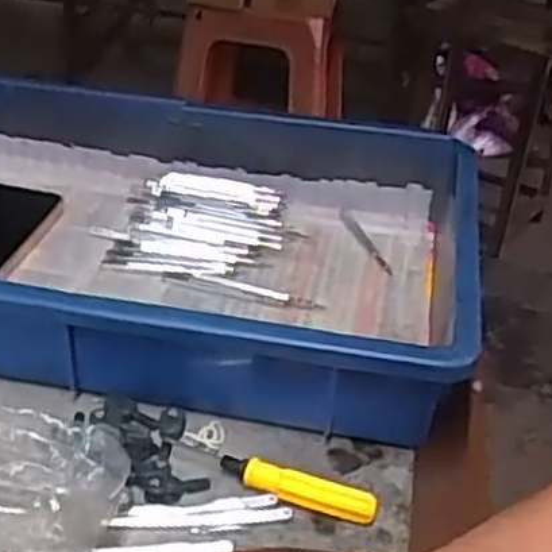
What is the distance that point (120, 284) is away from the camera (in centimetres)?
61.9

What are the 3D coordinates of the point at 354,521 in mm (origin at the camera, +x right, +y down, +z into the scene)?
(39, 124, 459)

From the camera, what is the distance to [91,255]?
0.64 m

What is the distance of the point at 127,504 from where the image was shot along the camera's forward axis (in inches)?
18.01

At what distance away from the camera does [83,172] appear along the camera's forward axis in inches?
29.00

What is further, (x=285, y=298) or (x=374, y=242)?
(x=374, y=242)

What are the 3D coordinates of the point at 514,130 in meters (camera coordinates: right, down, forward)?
(0.542, -0.332, 2.109)

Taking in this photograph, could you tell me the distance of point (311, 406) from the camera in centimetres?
50.0

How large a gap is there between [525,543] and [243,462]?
0.18 meters

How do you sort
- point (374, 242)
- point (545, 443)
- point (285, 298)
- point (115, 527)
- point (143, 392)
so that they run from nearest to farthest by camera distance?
point (115, 527) → point (143, 392) → point (285, 298) → point (374, 242) → point (545, 443)

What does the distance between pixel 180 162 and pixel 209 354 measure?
27.7 centimetres

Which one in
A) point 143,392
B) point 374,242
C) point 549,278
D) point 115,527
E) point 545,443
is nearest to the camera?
point 115,527

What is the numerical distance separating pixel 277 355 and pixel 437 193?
27.2 centimetres

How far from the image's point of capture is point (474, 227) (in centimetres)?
54.4

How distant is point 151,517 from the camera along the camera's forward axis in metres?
0.45

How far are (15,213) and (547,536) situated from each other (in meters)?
0.48

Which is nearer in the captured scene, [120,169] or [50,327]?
[50,327]

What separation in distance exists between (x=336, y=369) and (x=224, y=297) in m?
0.16

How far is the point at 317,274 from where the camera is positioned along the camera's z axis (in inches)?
25.31

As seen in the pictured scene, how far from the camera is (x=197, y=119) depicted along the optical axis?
695 millimetres

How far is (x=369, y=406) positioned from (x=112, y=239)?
0.834 ft

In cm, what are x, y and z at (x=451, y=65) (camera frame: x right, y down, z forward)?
(38.1, -45.8, 201.3)

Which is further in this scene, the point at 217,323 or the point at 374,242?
the point at 374,242
